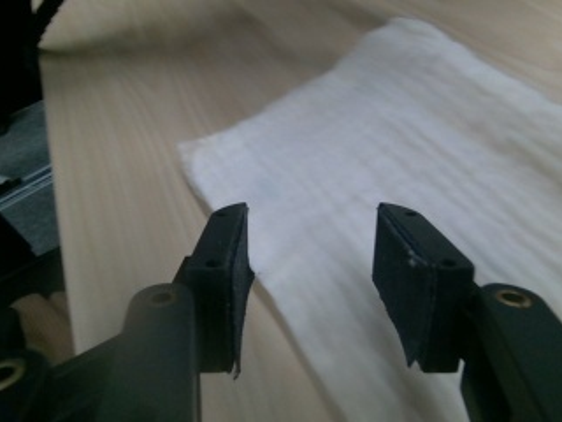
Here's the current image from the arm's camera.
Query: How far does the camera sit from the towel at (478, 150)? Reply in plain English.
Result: 6.2 inches, roughly.
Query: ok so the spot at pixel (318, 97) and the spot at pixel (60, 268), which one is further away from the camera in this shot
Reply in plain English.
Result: The spot at pixel (60, 268), it's more distant.
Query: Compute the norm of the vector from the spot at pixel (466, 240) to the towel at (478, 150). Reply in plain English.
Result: Looks like 1.7 inches.
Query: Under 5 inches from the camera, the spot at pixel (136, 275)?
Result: no
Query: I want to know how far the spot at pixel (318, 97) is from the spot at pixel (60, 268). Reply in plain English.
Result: Estimated: 11.9 inches.
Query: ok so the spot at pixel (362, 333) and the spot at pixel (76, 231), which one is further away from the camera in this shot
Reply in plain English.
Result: The spot at pixel (76, 231) sits farther back.
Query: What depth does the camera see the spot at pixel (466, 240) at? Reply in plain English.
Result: Somewhere near 5.4 inches.
